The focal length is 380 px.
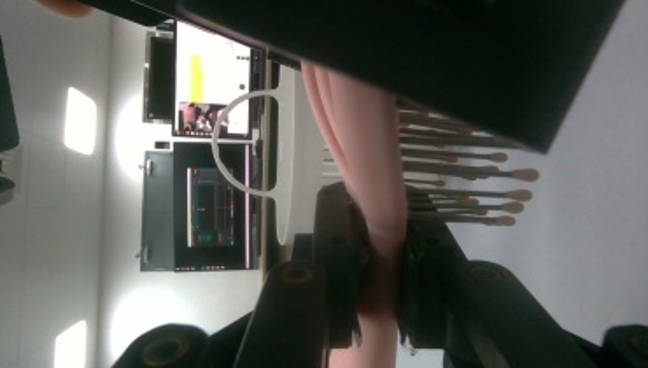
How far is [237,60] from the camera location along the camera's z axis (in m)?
1.77

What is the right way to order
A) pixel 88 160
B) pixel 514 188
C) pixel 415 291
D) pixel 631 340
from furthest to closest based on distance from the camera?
pixel 88 160 → pixel 514 188 → pixel 415 291 → pixel 631 340

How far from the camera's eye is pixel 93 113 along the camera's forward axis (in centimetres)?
411.9

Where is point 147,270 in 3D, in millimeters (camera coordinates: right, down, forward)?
(-1864, 921, 4048)

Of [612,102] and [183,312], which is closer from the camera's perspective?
[612,102]

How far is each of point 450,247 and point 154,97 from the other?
16.260 feet

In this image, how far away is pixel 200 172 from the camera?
1.78 meters

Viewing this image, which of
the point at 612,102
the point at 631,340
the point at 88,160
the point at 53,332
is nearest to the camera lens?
the point at 631,340

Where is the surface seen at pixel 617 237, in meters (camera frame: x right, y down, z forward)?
(0.103, 0.019, 0.130)

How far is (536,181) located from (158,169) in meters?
4.31

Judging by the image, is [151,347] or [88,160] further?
[88,160]

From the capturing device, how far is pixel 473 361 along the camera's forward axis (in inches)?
2.61

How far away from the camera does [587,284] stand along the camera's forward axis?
14.1 centimetres

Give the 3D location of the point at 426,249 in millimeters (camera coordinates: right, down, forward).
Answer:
(21, 13, 76)

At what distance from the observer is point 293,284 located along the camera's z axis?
66 millimetres

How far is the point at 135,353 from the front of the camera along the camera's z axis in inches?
2.12

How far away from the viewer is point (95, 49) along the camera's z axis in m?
4.15

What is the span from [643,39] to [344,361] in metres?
0.14

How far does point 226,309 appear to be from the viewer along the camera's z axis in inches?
168.13

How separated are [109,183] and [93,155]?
33.8cm

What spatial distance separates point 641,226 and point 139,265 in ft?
15.14

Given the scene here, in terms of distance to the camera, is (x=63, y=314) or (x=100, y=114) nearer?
(x=63, y=314)

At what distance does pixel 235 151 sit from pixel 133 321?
329.2cm
